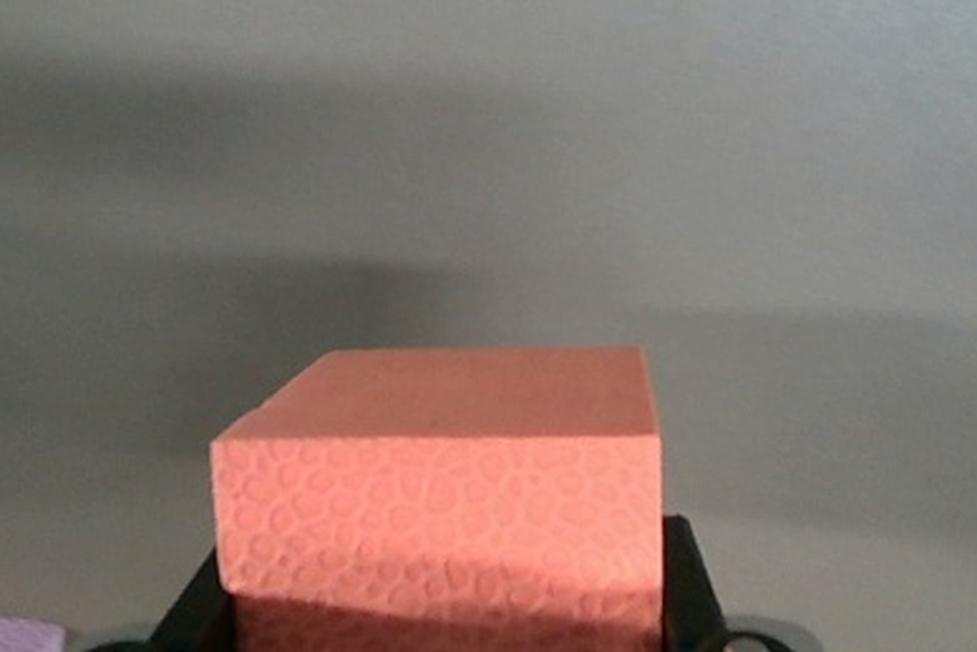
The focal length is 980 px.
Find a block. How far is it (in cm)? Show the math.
Pixel: (436, 517)
Endpoints: (222, 573), (660, 573)
Size in pixels = 660 − 222 = 438 px
Real size ≈ 5.9 cm
Distance from the camera = focal length × real size / size in pixels = 980 × 5.9 / 438 = 13.2 cm
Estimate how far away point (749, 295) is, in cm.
28.3
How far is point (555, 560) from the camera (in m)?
0.123
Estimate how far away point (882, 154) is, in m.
0.274
